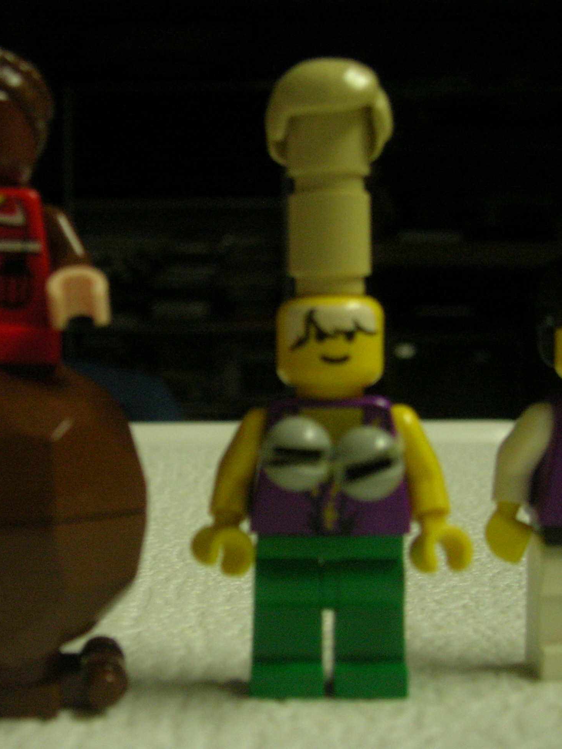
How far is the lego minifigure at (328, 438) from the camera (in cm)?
9.9
